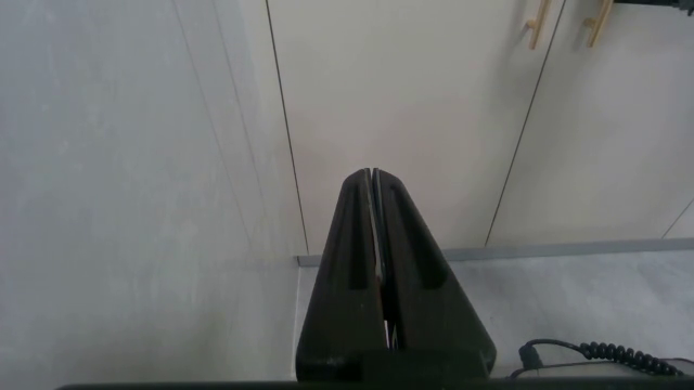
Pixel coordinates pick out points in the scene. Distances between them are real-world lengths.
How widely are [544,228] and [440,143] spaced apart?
0.395 meters

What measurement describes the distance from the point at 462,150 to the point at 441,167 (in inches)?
2.00

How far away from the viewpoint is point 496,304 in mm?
839

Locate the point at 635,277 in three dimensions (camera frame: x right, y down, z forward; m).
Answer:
(0.747, 0.199, 0.898)

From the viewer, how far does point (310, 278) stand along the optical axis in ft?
2.838

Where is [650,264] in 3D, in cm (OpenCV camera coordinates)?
(79.9, 16.9, 91.6)

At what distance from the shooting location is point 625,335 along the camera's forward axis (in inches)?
30.65

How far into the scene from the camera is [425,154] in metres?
0.677

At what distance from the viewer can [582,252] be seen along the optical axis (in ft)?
3.046

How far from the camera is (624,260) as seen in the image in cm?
93.4

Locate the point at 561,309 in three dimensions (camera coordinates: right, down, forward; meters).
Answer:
(0.512, 0.259, 0.833)

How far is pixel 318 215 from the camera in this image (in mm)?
762

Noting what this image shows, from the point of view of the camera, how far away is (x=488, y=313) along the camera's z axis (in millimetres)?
824

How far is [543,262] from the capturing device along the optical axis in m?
0.929
